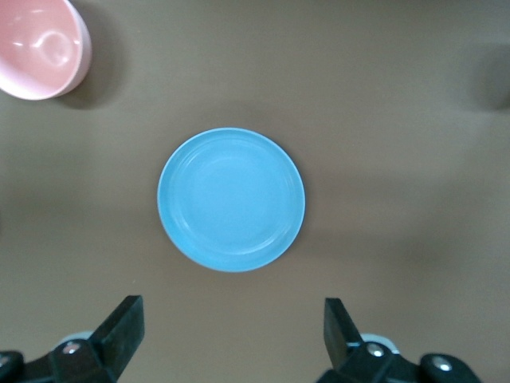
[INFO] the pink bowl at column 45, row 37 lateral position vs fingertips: Left: 0.26 m.
